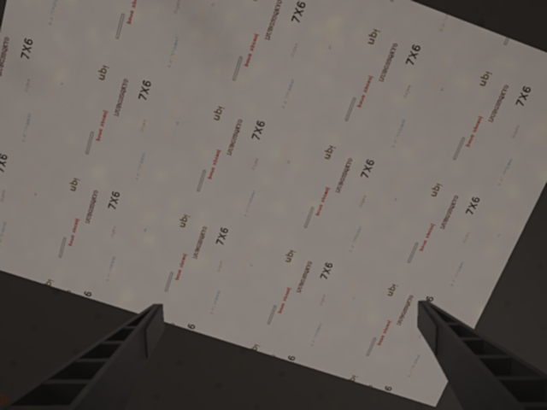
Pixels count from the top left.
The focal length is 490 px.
In camera coordinates, the surface at (x=530, y=67) has a depth of 25.4 cm.
Moving straight along its axis, the tool tip reaches the level of the sheet of paper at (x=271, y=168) after 10.7 cm.
The surface at (x=341, y=305) lies roughly 12.5 cm from the fingertips.
Expressed in the hand's own frame, the displacement to the surface at (x=20, y=114) is 14.2 cm to the left, 6.7 cm up and 10.2 cm forward.
I need to move sideways to line up with the sheet of paper, and the move is 0.9 cm to the left.
To reach the surface at (x=530, y=67), the hand has to go right.
